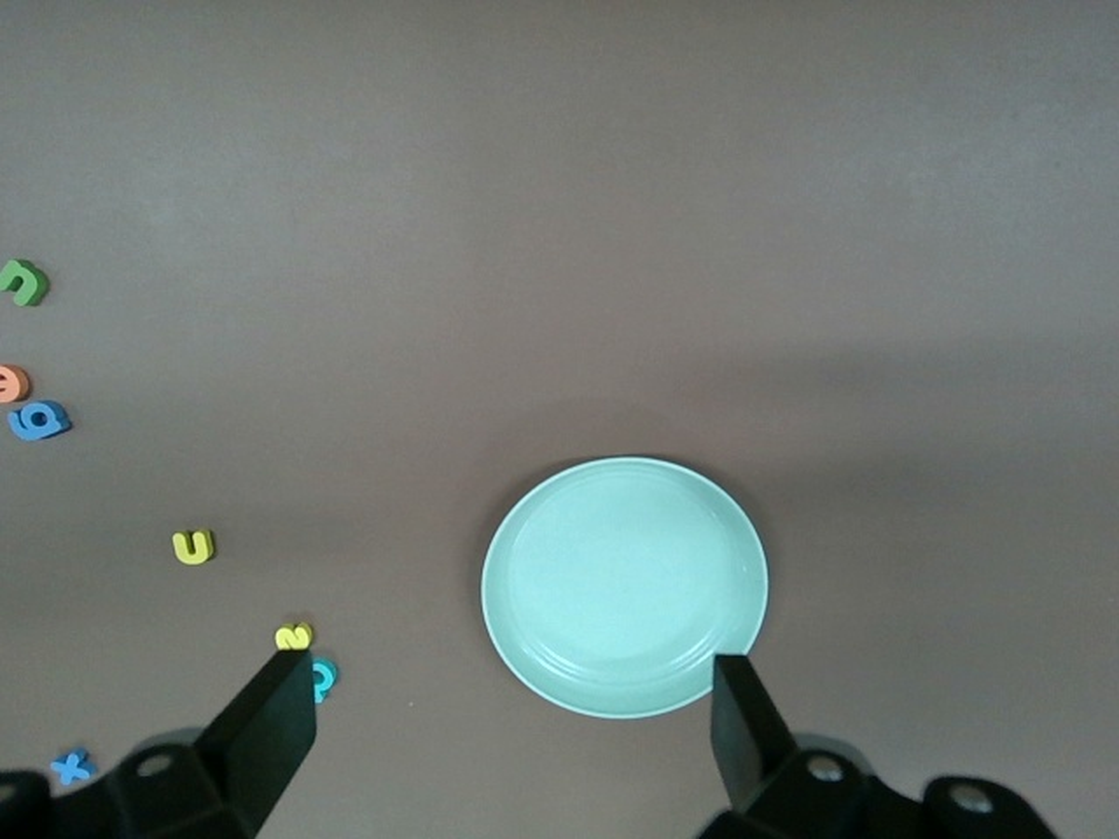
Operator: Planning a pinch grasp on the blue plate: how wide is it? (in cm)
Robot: 19.7 cm
